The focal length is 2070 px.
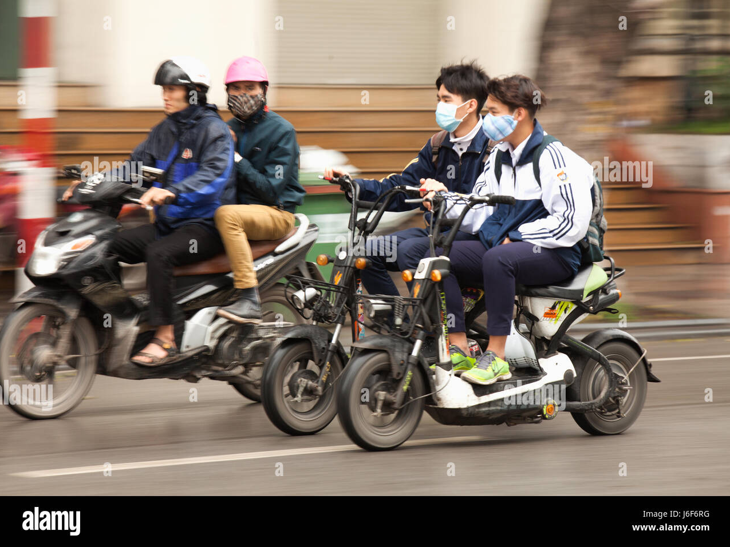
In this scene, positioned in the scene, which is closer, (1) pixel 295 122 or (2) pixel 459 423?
(2) pixel 459 423

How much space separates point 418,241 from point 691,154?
61.3 feet

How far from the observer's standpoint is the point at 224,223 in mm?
12360

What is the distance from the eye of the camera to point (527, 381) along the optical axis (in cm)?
1127

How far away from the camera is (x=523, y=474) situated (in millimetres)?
10250

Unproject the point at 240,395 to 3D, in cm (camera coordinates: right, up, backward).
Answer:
(-87, -85, -1446)

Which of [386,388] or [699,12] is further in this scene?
[699,12]

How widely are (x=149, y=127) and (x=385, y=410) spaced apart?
54.0 feet

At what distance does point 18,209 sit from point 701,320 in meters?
6.76

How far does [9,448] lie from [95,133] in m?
15.1

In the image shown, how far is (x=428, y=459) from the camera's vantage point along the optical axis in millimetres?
10812

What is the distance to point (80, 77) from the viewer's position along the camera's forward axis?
27.5m

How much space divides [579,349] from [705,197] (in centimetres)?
1699

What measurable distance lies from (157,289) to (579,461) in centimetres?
280

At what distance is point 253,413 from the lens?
13.1 meters

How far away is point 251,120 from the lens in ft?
42.5

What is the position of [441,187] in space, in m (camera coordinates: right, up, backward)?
(0.41, 0.46, -11.09)

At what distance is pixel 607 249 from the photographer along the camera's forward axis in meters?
27.2

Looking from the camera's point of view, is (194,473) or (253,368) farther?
(253,368)

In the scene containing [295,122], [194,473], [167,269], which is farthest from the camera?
[295,122]

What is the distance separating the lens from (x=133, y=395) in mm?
14352

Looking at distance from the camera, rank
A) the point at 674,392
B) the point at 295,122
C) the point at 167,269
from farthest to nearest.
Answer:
1. the point at 295,122
2. the point at 674,392
3. the point at 167,269

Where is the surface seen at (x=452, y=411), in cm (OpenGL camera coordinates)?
(46, -73, -1086)
